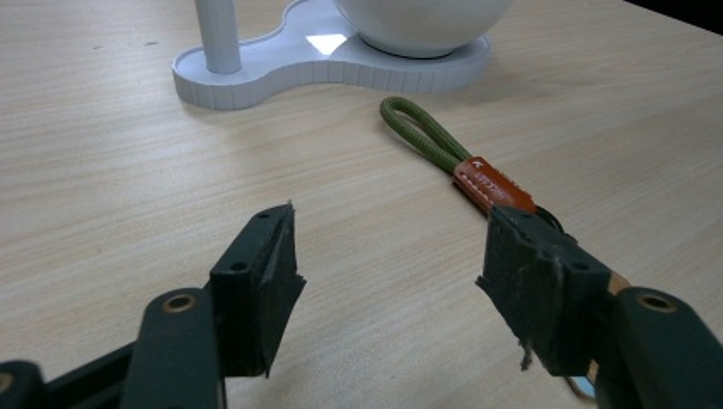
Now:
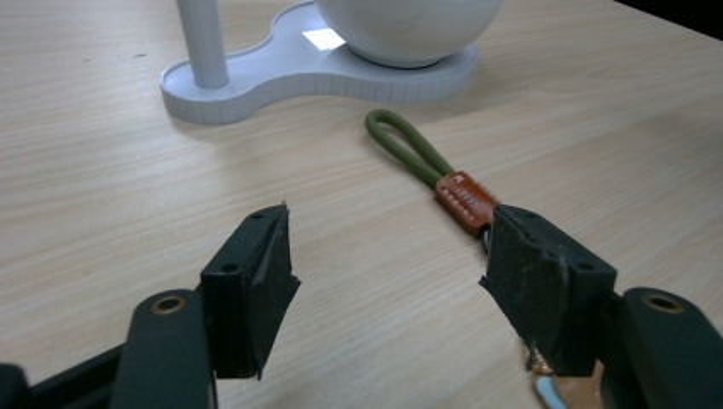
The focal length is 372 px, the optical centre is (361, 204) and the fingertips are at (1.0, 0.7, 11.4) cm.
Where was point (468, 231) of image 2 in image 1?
[488, 216]
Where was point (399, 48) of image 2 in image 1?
[413, 37]
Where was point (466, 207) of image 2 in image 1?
[485, 191]
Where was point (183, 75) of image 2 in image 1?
[195, 61]
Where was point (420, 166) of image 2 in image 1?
[437, 152]
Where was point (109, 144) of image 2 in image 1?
[121, 126]
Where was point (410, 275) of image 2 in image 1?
[430, 258]
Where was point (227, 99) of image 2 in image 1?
[241, 84]
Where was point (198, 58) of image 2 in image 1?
[212, 44]
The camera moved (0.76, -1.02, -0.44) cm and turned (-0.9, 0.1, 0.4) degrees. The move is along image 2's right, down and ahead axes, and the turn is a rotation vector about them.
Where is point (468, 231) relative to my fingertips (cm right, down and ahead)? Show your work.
Same point in image 1: (488, 216)
Lens distortion: small
With the camera's turn undone = (488, 216) rotated by (0.9, -0.1, -0.4) degrees = (487, 209)
Disparity in y = 209 - 231 = -22 px
Pixels from centre = 209 - 204 = 5 px
Depth = (focal length * move down - pixels from centre * move ahead) / disparity = (372 * (-1.02) - 5 * (-0.44)) / (-22) = (-379.44 - (-2.2)) / (-22) = -377.24 / (-22) = 17.1 cm
Right of the camera = (x - centre x) * depth / focal length = (468 - 361) * 17.1 / 372 = 4.9 cm
Down from the camera = (y - centre y) * depth / focal length = (231 - 204) * 17.1 / 372 = 1.2 cm
Offset = (right, down, depth) - fingertips = (4.9, 1.2, 17.1) - (1.0, 0.7, 11.4) = (3.9, 0.5, 5.7) cm
Is that point where the fingertips would close? no
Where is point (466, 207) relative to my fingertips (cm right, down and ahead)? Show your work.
Same point in image 1: (485, 191)
Lens distortion: small
With the camera's turn undone = (485, 191) rotated by (0.9, -0.1, -0.4) degrees = (484, 184)
Disparity in y = 184 - 207 = -23 px
Pixels from centre = 184 - 204 = -20 px
Depth = (focal length * move down - pixels from centre * move ahead) / disparity = (372 * (-1.02) - (-20) * (-0.44)) / (-23) = (-379.44 - 8.8) / (-23) = -388.24 / (-23) = 16.9 cm
Right of the camera = (x - centre x) * depth / focal length = (466 - 361) * 16.9 / 372 = 4.8 cm
Down from the camera = (y - centre y) * depth / focal length = (207 - 204) * 16.9 / 372 = 0.1 cm
Offset = (right, down, depth) - fingertips = (4.8, 0.1, 16.9) - (1.0, 0.7, 11.4) = (3.8, -0.6, 5.5) cm
Is that point where the fingertips would close? no
